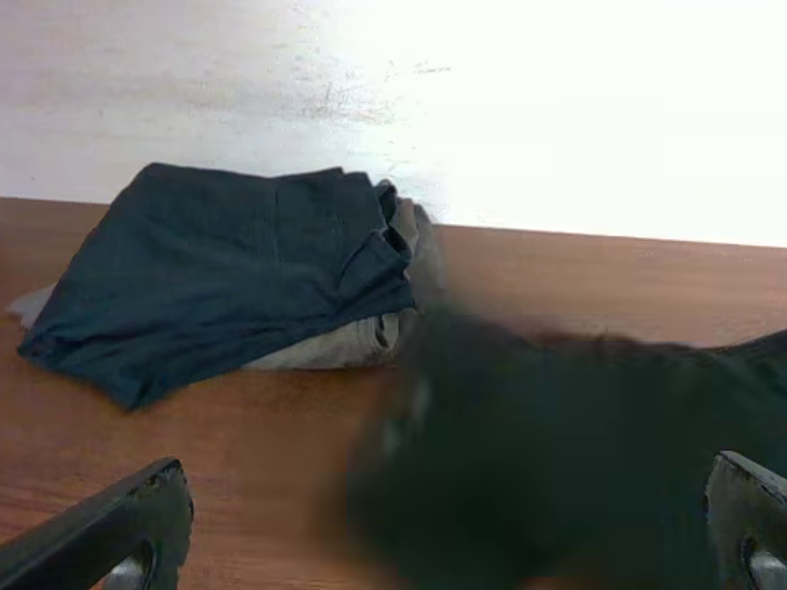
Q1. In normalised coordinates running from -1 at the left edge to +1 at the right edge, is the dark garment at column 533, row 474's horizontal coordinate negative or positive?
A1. Positive

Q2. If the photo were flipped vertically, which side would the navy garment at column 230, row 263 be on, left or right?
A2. Left

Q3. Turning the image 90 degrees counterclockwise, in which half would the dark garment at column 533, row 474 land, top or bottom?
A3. Top

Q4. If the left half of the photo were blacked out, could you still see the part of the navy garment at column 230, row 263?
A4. No

